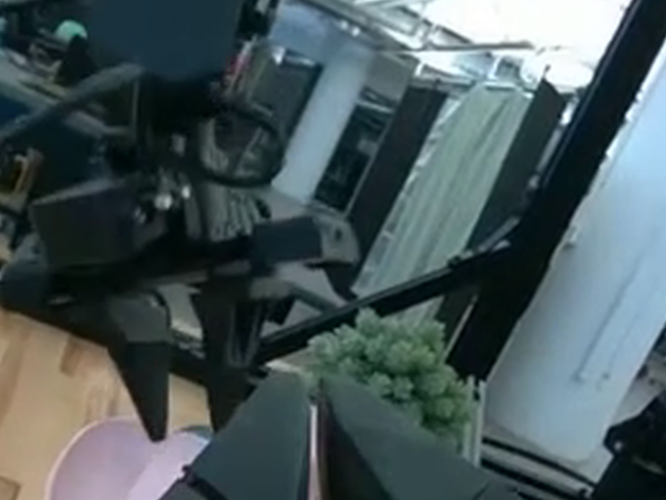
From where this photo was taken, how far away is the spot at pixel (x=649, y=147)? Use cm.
372 cm

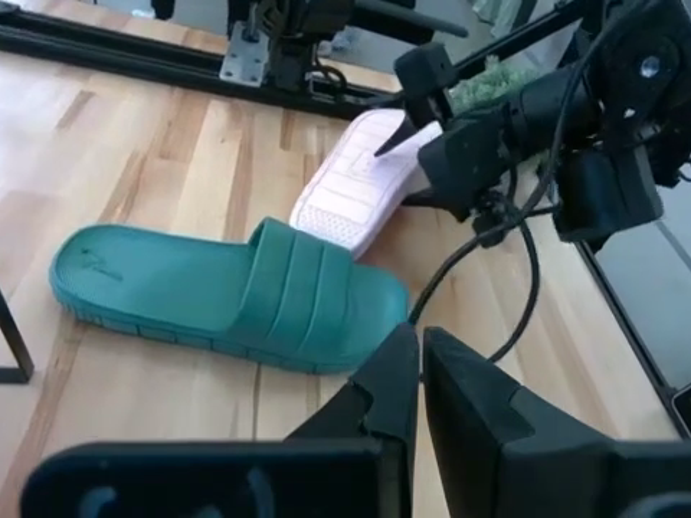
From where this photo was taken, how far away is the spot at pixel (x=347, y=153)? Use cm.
47 cm

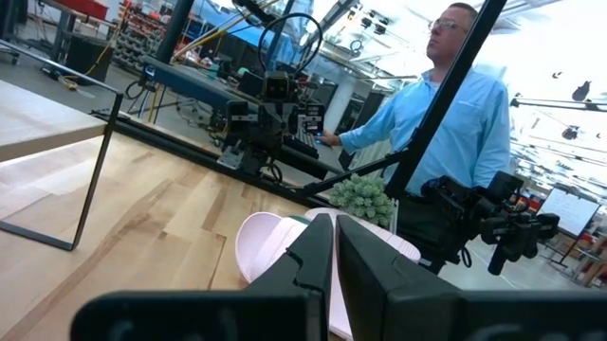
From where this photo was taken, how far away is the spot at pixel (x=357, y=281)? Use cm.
8 cm

